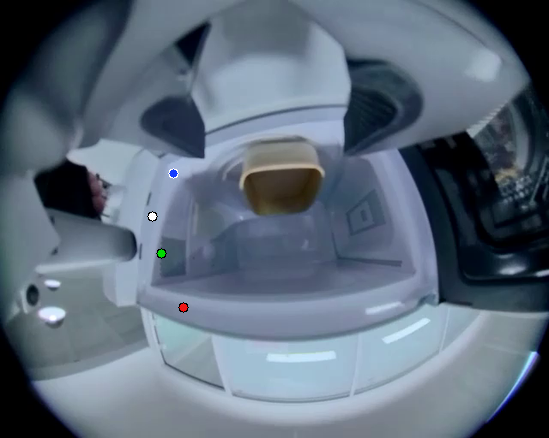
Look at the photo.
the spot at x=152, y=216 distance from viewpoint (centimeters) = 14.1
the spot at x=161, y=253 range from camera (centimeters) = 13.7
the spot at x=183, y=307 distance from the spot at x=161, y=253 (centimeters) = 8.6
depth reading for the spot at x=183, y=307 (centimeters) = 9.3
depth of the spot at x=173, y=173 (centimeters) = 17.9
